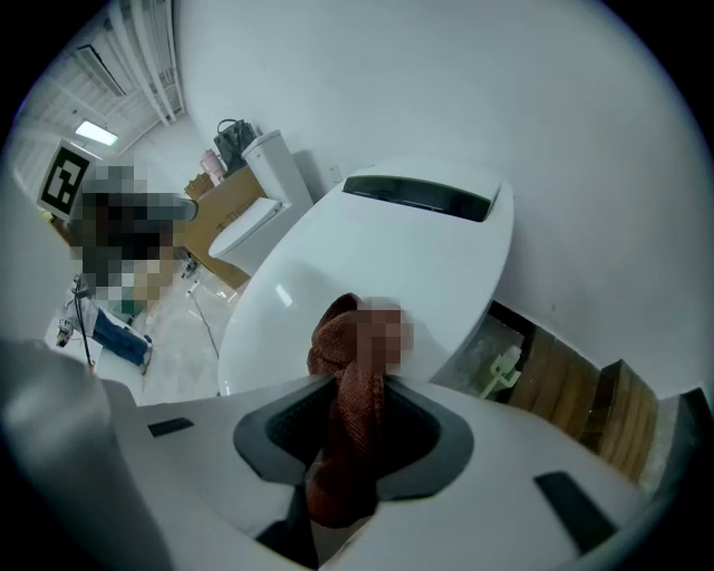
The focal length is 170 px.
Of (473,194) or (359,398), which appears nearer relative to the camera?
(359,398)

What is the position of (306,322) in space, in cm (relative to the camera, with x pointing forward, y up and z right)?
(22.5, -4.6, -7.1)

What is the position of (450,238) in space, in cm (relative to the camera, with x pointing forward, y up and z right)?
(20.0, 6.7, 12.1)

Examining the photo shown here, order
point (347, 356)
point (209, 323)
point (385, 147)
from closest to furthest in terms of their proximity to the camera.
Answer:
point (347, 356) < point (385, 147) < point (209, 323)

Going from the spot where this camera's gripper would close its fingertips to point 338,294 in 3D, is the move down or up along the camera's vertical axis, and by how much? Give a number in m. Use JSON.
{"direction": "up", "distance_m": 0.045}

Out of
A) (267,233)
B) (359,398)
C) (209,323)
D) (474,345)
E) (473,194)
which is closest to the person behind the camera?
(359,398)

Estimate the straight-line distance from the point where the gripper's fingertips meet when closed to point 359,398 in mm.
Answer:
26

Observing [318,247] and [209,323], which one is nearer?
[318,247]

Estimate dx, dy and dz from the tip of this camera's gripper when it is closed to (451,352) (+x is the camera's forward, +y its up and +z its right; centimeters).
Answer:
(3.7, -0.8, 9.6)

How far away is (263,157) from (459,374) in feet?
3.744

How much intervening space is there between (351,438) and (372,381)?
0.037 metres

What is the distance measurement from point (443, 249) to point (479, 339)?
0.545 m

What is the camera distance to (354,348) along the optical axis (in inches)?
4.19

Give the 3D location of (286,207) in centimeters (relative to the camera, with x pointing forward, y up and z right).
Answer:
(72.8, 39.3, -34.5)

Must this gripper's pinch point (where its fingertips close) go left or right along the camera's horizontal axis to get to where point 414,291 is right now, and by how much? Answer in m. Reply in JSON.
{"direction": "right", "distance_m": 0.072}

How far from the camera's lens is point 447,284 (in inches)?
6.89

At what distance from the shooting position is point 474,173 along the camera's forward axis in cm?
23.5

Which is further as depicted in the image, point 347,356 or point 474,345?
point 474,345

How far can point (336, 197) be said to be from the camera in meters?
0.351

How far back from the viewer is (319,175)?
75.0cm

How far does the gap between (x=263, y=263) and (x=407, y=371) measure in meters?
0.343

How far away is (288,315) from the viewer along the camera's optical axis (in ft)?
0.800

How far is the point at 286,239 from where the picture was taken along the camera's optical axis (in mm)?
349

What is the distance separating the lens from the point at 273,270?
31.1cm

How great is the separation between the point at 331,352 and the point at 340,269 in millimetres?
154

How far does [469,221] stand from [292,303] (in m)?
0.285

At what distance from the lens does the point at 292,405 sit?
6.5cm
